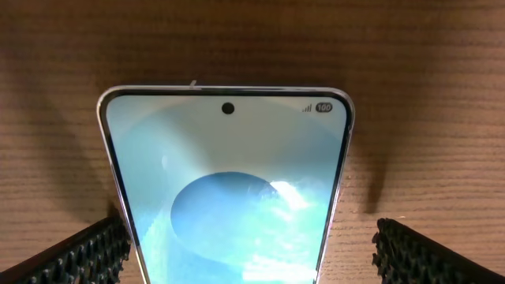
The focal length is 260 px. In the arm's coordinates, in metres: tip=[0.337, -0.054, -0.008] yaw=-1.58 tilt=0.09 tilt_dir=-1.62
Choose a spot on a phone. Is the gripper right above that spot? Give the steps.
Phone: at (227, 189)
Going straight down, the gripper lands at: (251, 233)
Error right in the picture ≈ -0.008 m
Error up in the picture ≈ 0.024 m
Picture right, in the arm's axes = (cos(yaw), sin(yaw)) = (cos(-1.58), sin(-1.58)) = (-0.009, -1.000)
Picture up, in the arm's axes = (-sin(yaw), cos(yaw)) = (1.000, -0.009)
Move = error right · picture right + error up · picture up = -0.008 · (-0.009, -1.000) + 0.024 · (1.000, -0.009) = (0.024, 0.008) m
Goal = tip + move = (0.337, -0.054) + (0.024, 0.008) = (0.361, -0.046) m
Length of the move = √(0.024² + 0.008²) = 0.025 m
Lined up (within 0.02 m)? 0.025 ≥ 0.02, so no
